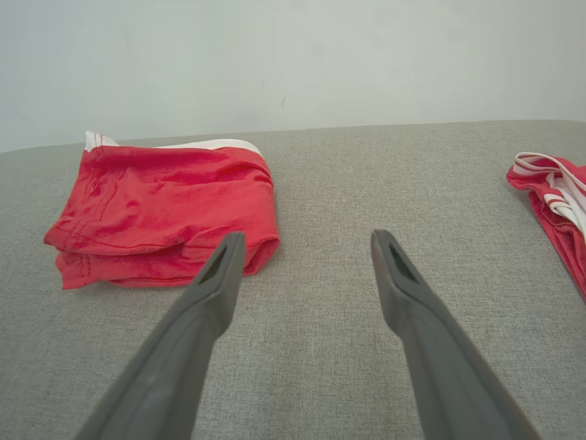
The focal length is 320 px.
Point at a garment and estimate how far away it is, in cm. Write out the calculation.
Location: (162, 199)
Endpoints: (63, 211), (274, 205)
Size in pixels = sqrt((274 - 63)^2 + (211 - 205)^2) = 211 px
Real size: about 15.8 cm
Depth = focal length * real size / size in pixels = 320 * 15.8 / 211 = 24.0 cm
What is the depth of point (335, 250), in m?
0.242
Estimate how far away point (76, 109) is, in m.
0.641
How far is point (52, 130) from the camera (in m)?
0.670
